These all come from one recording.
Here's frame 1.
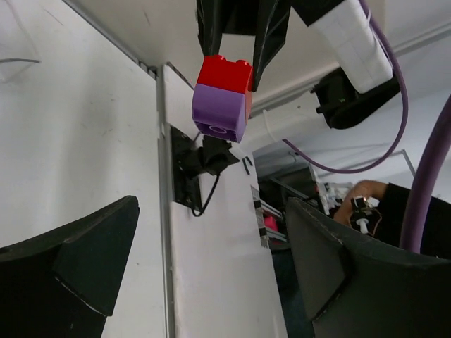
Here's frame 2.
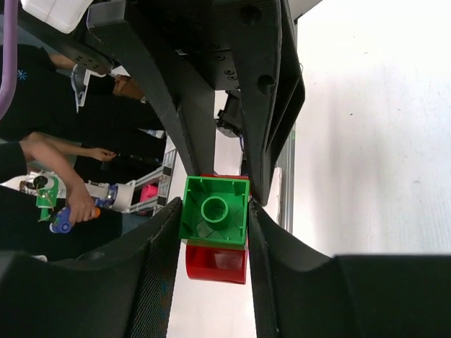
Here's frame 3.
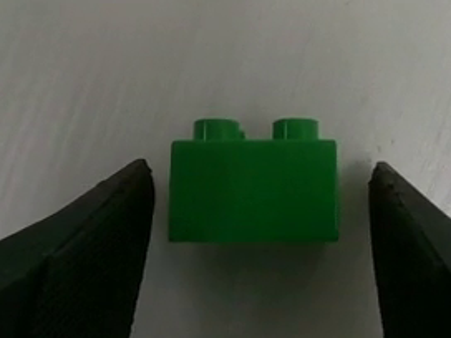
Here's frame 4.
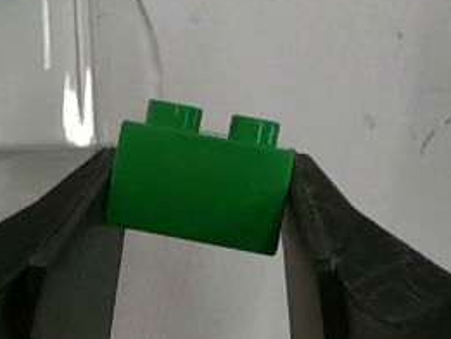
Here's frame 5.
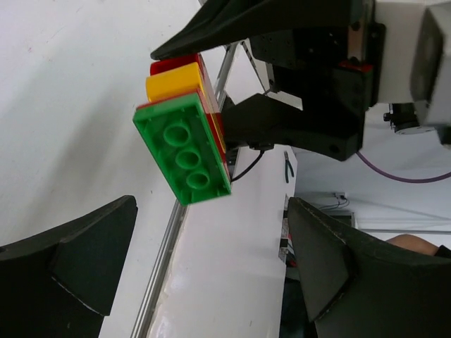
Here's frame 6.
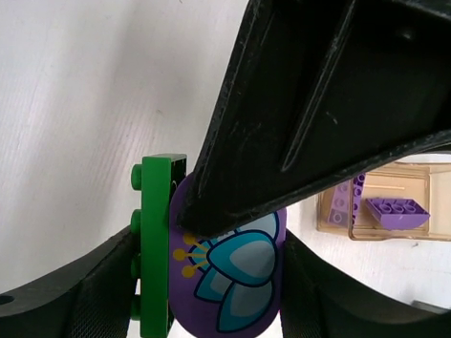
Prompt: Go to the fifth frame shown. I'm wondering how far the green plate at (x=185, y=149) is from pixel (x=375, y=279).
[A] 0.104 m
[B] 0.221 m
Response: [A] 0.104 m

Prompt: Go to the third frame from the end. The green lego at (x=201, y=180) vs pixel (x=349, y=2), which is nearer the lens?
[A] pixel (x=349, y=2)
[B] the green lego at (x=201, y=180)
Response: [B] the green lego at (x=201, y=180)

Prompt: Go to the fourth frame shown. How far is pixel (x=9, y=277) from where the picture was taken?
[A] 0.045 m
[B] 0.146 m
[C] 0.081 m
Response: [C] 0.081 m

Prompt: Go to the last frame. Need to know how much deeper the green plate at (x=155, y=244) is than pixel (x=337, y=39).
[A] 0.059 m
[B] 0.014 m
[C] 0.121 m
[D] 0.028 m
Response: [D] 0.028 m

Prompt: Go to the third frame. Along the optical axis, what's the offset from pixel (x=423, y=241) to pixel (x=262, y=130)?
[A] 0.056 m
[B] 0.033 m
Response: [A] 0.056 m

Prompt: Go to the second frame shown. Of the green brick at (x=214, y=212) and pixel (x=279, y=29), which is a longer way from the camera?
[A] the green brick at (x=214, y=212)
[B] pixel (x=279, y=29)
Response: [A] the green brick at (x=214, y=212)

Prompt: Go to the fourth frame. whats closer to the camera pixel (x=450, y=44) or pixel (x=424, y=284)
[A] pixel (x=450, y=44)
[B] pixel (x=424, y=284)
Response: [B] pixel (x=424, y=284)

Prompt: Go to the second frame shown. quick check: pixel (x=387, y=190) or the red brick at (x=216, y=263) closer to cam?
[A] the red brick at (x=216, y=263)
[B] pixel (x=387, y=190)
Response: [A] the red brick at (x=216, y=263)

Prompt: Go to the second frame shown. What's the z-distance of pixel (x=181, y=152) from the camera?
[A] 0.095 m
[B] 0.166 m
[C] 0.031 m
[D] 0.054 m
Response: [B] 0.166 m

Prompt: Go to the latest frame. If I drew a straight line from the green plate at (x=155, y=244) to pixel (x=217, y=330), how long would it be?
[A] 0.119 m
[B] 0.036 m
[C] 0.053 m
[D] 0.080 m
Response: [B] 0.036 m

